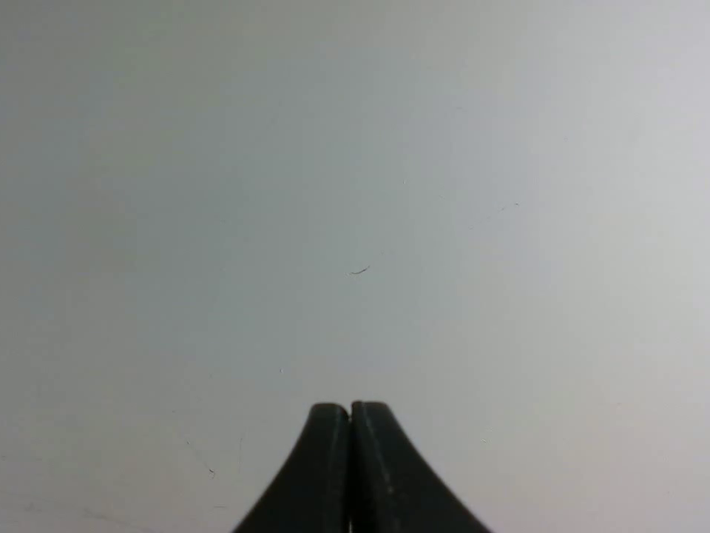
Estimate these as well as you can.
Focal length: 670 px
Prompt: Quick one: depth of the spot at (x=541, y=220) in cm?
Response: 35.4 cm

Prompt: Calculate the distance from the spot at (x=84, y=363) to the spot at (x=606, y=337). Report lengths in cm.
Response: 26.8 cm

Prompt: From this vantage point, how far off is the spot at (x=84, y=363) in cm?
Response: 32.2 cm

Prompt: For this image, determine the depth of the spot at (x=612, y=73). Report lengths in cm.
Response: 35.5 cm

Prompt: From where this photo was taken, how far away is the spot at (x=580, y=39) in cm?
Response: 35.2 cm

